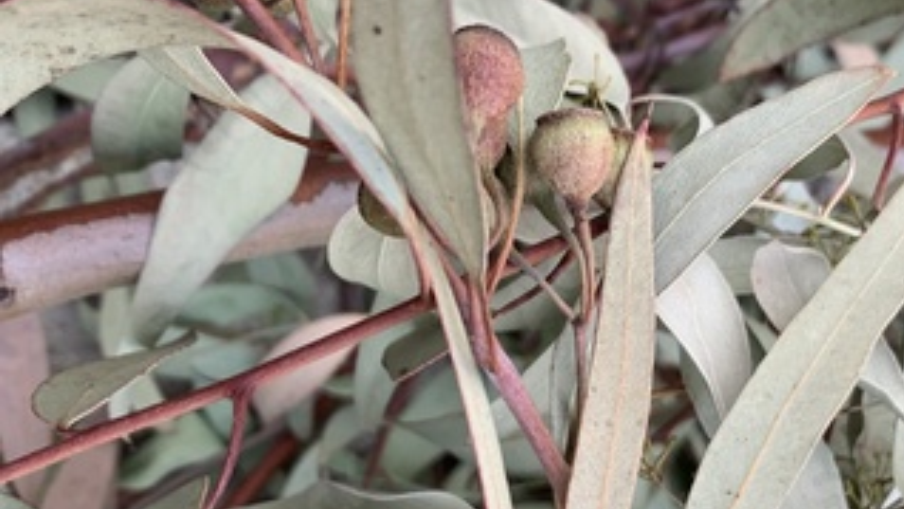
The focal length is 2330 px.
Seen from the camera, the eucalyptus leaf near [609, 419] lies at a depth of 14 inches.
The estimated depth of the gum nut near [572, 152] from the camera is 14 inches.
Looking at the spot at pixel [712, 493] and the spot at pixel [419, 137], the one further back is the spot at pixel [712, 493].
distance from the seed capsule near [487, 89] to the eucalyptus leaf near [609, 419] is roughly 2 inches
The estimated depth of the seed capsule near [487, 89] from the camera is 14 inches.
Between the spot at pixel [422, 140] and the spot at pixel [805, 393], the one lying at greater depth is the spot at pixel [805, 393].
